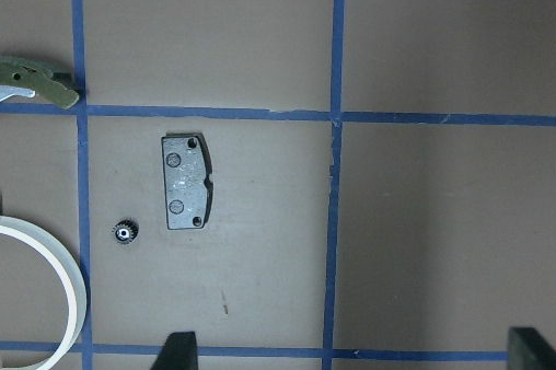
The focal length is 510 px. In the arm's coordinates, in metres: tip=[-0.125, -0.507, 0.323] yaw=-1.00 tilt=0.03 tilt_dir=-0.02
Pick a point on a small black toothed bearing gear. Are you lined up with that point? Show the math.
Small black toothed bearing gear: at (125, 229)
Spot straight below the gripper: (319, 187)
Offset right in the picture ≈ -0.186 m
Offset up in the picture ≈ -0.035 m
Picture right, in the arm's axes = (cos(yaw), sin(yaw)) = (cos(-1.00), sin(-1.00)) = (0.540, -0.841)
Picture up, in the arm's axes = (-sin(yaw), cos(yaw)) = (0.841, 0.540)
Move = offset right × picture right + offset up × picture up = -0.186 × (0.540, -0.841) + (-0.035) × (0.841, 0.540) = (-0.130, 0.138) m
Target = tip + move = (-0.125, -0.507) + (-0.130, 0.138) = (-0.255, -0.369) m
Distance to move = √((-0.130)² + 0.138²) = 0.190 m
Lined up (within 0.02 m)? 0.190 ≥ 0.02, so no
